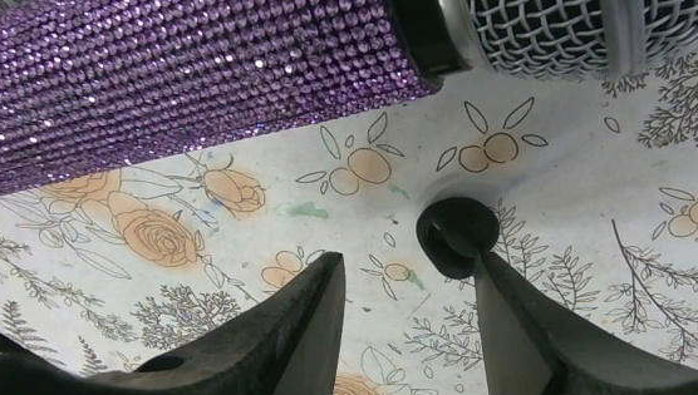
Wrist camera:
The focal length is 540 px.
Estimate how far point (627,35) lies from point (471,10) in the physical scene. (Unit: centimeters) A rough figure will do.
2 cm.
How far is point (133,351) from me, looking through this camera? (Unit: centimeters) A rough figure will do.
24 cm.
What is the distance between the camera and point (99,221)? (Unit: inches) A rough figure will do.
8 in.
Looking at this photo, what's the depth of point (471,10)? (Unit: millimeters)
77 mm.
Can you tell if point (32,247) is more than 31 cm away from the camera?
No.
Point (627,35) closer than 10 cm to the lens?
Yes.
